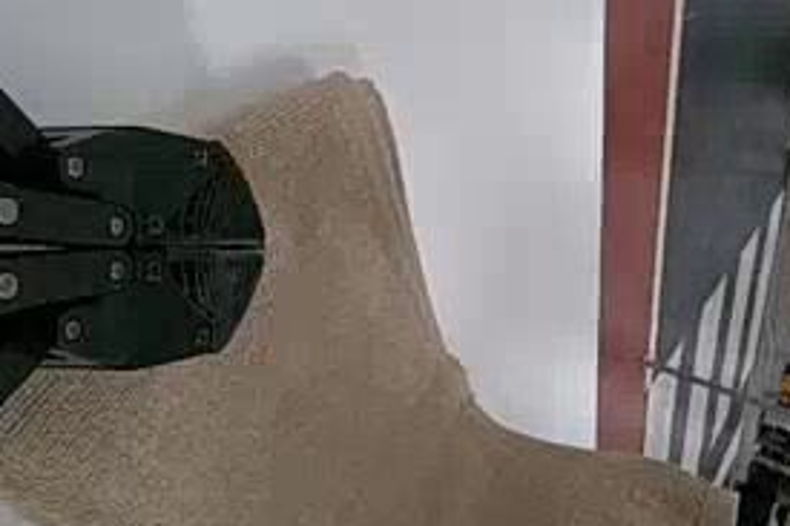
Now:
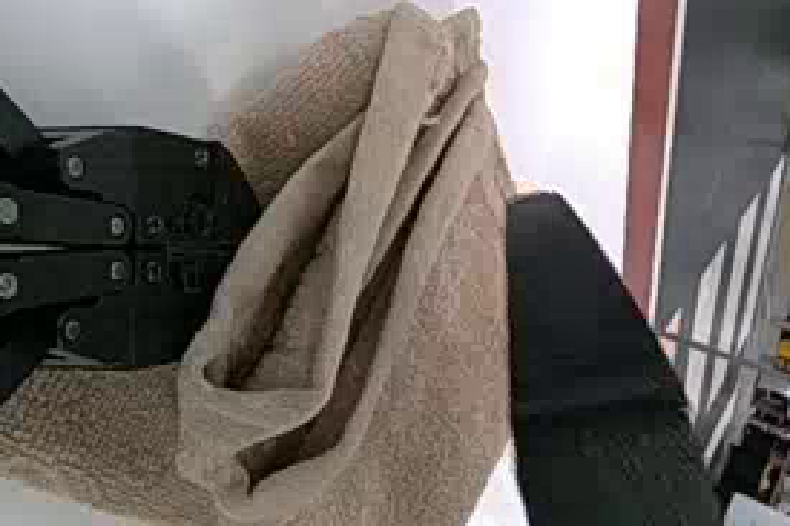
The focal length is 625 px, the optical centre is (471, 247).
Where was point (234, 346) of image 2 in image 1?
moved
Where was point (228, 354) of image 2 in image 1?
moved
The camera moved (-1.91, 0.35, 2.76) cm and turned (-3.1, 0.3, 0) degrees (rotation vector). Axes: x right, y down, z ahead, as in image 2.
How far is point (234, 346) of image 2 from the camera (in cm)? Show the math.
In image 1: it moved, so can't triangulate
Depth ≈ 19.7 cm
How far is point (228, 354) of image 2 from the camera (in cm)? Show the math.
In image 1: it moved, so can't triangulate
Depth ≈ 19.6 cm
